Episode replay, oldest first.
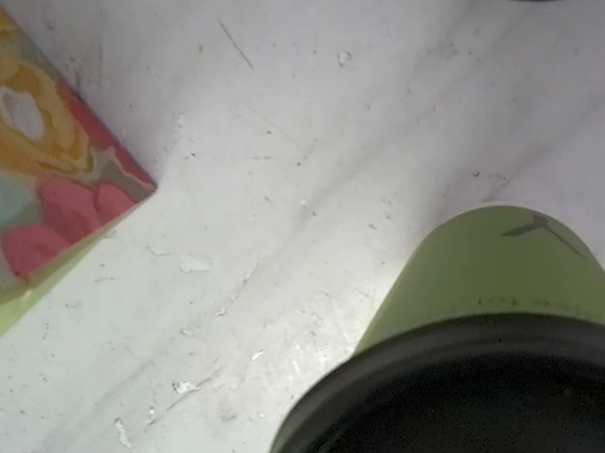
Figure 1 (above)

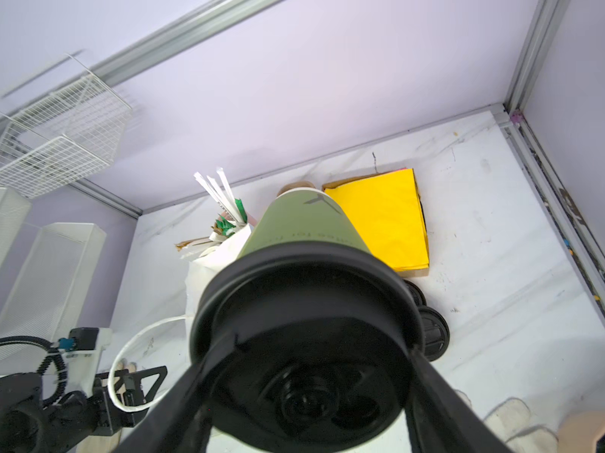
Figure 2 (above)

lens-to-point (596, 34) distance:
364 mm
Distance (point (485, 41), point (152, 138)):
773 mm
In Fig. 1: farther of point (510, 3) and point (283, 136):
point (283, 136)
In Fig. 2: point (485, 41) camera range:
479 mm
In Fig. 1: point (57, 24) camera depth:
206 mm
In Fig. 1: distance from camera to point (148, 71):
202 mm
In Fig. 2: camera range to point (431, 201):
552 mm
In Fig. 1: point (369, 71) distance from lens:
182 mm
